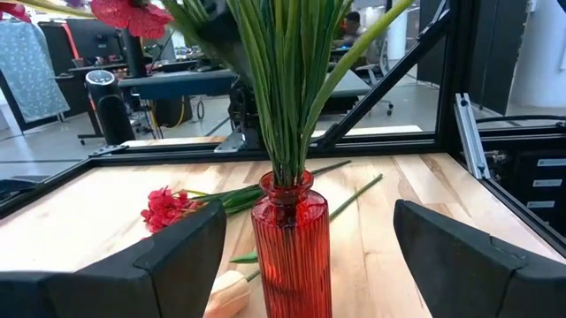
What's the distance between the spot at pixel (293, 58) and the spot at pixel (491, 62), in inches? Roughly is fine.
170
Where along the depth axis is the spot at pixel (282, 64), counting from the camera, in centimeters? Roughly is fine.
14
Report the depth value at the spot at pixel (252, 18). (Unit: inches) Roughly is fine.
5
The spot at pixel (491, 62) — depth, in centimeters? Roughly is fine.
345
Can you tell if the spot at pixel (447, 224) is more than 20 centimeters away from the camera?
No.
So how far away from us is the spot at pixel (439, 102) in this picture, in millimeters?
502
